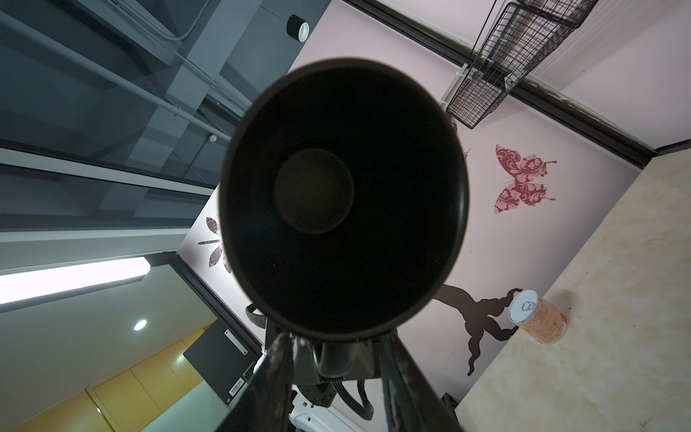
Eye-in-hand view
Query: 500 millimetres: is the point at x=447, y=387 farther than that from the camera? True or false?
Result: True.
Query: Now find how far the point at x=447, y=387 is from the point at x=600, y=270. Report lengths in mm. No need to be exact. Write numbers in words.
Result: Four hundred forty-six millimetres.
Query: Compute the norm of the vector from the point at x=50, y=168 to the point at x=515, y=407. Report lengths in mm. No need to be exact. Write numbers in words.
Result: Two thousand two hundred thirty-five millimetres.
